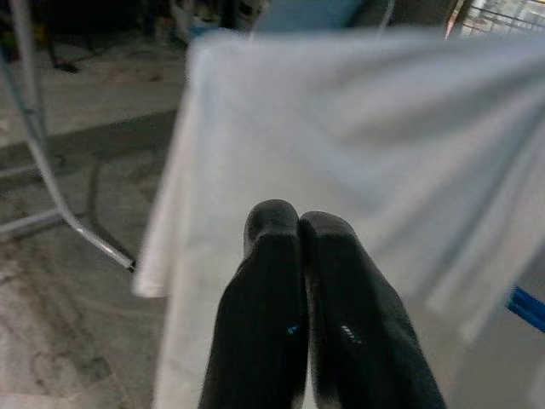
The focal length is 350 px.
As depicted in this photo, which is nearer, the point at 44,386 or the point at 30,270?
the point at 44,386

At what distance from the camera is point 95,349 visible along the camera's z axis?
761mm

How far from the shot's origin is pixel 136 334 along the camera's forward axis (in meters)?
0.802

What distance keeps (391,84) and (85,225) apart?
1.045 m

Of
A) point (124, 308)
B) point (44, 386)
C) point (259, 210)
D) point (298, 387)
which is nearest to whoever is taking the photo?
point (298, 387)

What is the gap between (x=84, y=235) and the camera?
86.0 cm

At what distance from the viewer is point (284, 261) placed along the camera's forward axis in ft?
0.219

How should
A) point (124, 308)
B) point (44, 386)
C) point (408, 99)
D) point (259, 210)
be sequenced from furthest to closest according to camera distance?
point (124, 308)
point (44, 386)
point (408, 99)
point (259, 210)

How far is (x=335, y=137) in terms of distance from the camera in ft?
0.565

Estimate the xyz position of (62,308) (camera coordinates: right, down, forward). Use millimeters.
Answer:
(-506, 248, 813)

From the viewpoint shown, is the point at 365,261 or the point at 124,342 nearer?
the point at 365,261

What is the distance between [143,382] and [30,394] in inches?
8.24

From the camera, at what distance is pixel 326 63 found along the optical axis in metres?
0.151

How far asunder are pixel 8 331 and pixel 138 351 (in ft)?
0.933

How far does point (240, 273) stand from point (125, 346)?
844mm

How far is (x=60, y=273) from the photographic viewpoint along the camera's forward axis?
2.853ft

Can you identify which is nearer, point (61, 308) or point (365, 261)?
point (365, 261)

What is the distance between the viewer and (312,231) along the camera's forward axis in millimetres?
79

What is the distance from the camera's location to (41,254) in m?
0.898

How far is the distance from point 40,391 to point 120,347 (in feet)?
0.513

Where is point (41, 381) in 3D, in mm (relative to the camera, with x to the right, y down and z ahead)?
(-478, 361, 700)

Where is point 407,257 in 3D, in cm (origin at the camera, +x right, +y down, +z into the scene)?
(6.3, 2.6, 16.7)

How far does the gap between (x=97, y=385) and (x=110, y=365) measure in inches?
1.73
